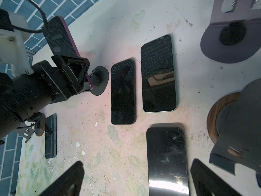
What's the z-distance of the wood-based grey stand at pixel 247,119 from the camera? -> 10.4 centimeters.
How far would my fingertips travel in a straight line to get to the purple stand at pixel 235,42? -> Around 22.7 centimeters, I'd say.
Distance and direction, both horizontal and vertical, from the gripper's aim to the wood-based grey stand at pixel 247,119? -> Jog 10.7 centimeters right and 2.8 centimeters up.
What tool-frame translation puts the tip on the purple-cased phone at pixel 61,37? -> The fingertips need to go 15.1 centimeters left, 9.8 centimeters up and 20.2 centimeters forward.
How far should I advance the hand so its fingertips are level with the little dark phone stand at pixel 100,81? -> About 25.6 centimeters, forward only.
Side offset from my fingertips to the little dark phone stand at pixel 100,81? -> 9.9 centimeters left.
